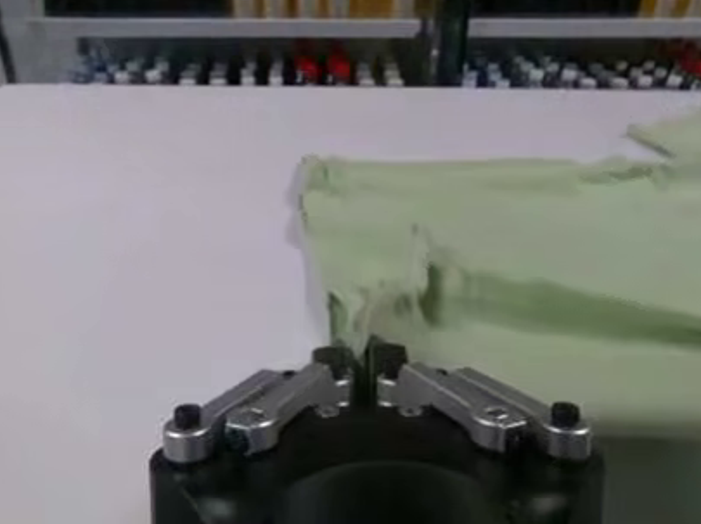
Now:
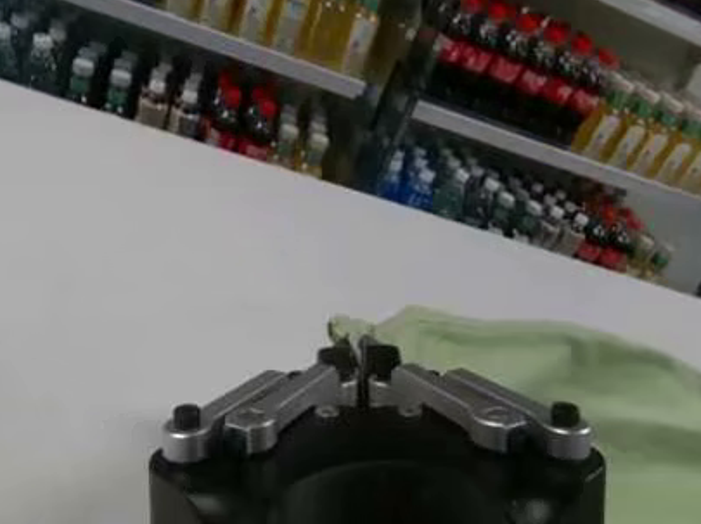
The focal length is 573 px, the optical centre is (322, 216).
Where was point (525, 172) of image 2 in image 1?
[605, 54]
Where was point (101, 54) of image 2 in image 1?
[198, 71]
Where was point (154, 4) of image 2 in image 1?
[227, 15]
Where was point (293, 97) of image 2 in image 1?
[363, 56]
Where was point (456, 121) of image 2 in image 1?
[514, 26]
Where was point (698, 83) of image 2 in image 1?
out of view
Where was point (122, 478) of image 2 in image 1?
[260, 242]
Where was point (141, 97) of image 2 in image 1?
hidden
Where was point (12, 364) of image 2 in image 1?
[191, 209]
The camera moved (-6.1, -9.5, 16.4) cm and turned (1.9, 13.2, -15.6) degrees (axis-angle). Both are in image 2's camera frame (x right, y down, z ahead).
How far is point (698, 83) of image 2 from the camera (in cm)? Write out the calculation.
In image 1: out of view, so can't triangulate
Depth ~ 163.1 cm
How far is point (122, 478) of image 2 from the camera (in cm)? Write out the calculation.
In image 1: (260, 242)
Lens distortion: small
Corrected for the turn = (260, 242) rotated by (-1.9, -13.2, 15.6) degrees = (114, 226)
Shift in y = 226 - 478 = -252 px
Pixels from centre = 226 - 216 = 10 px
Depth = (focal length * move down - pixels from centre * move ahead) / shift = (573 * (-9.5) - 10 * 16.4) / (-252) = (-5443.5 - 164) / (-252) = -5607.5 / (-252) = 22.3 cm
